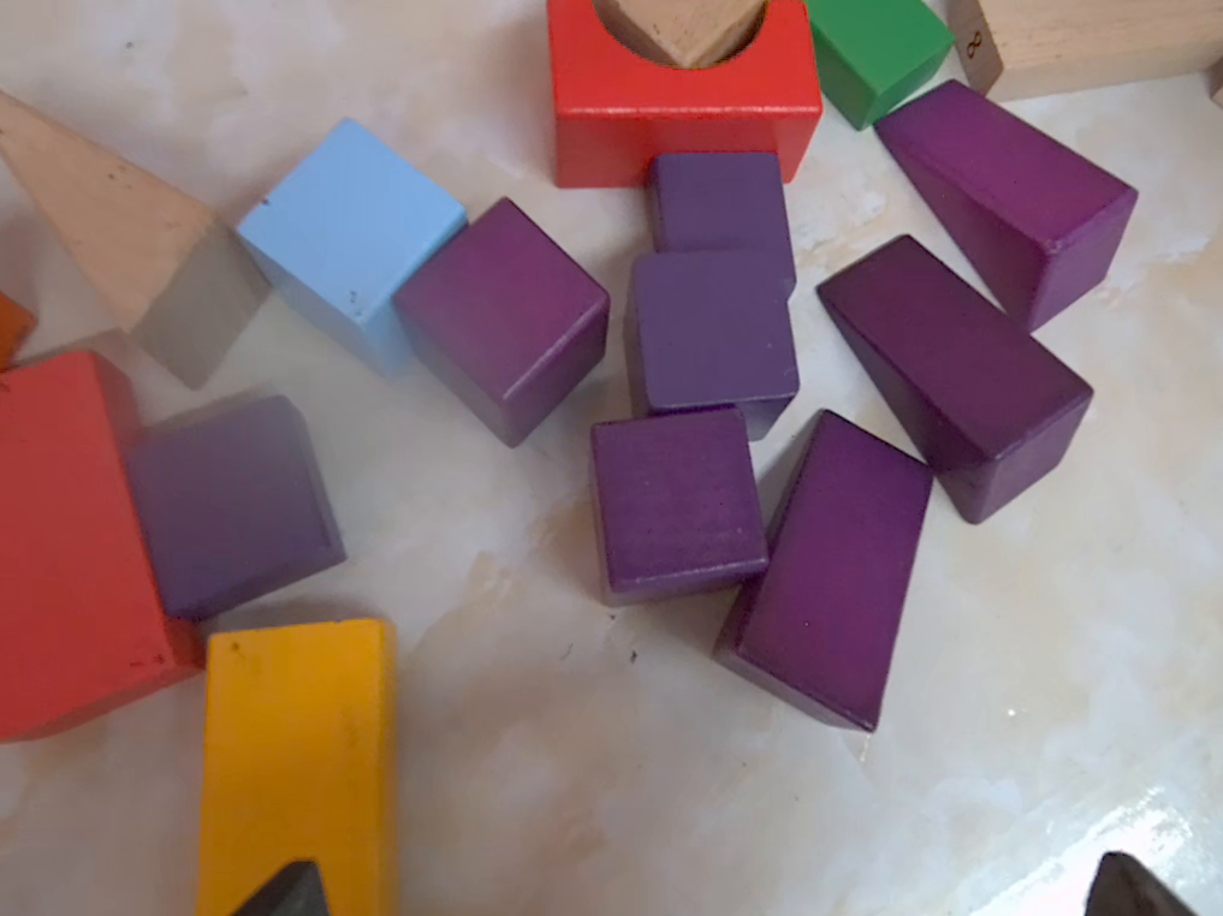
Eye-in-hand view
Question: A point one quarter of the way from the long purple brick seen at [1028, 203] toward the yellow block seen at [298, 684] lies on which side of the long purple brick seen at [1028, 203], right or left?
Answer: Left.

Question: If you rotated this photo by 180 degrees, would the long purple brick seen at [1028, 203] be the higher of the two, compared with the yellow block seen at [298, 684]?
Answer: No.

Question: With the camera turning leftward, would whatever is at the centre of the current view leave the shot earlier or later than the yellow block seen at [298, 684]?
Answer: Earlier.

